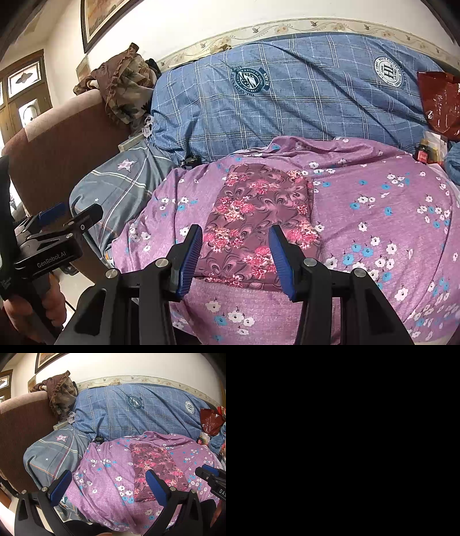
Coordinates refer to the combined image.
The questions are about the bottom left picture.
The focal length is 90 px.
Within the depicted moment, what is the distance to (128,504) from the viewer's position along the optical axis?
0.807ft

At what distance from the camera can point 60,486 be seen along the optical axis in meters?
0.074

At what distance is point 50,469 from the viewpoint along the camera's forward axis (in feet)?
1.061

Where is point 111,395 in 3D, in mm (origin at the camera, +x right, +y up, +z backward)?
(26, 391, -603)

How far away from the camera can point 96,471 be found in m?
0.387

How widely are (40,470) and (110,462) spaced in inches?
13.90

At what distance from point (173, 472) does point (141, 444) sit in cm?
23.2

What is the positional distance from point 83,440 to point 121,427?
289 mm

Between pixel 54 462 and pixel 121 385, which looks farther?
pixel 121 385

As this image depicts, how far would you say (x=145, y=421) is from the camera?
58.4 cm

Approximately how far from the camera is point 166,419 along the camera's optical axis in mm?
542

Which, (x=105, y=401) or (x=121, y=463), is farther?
(x=105, y=401)

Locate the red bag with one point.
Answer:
(210, 423)

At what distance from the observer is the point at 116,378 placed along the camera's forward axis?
0.720 metres

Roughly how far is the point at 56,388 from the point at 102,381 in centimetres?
49.3

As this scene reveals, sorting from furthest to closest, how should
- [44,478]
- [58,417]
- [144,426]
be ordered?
[58,417] > [144,426] > [44,478]

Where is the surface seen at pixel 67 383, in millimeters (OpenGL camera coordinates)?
(-375, 559, -574)

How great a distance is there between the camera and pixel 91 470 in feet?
1.301
